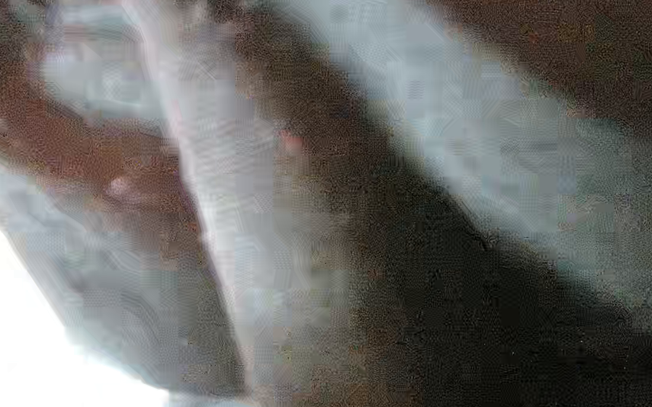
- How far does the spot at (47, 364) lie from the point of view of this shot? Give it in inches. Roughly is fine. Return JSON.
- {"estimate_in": 6}
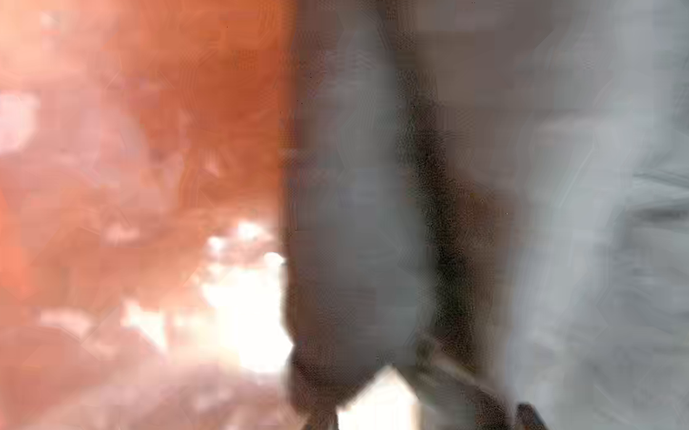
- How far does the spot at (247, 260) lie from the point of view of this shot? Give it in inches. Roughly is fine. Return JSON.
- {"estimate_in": 3}
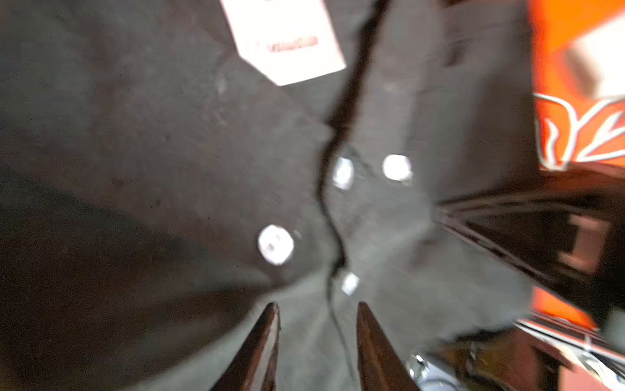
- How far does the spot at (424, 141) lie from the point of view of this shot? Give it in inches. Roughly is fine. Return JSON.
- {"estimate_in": 6}
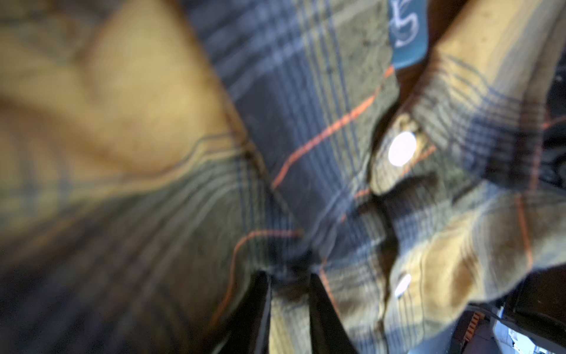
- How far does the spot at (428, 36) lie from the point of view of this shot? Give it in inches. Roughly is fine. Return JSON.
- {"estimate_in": 3}
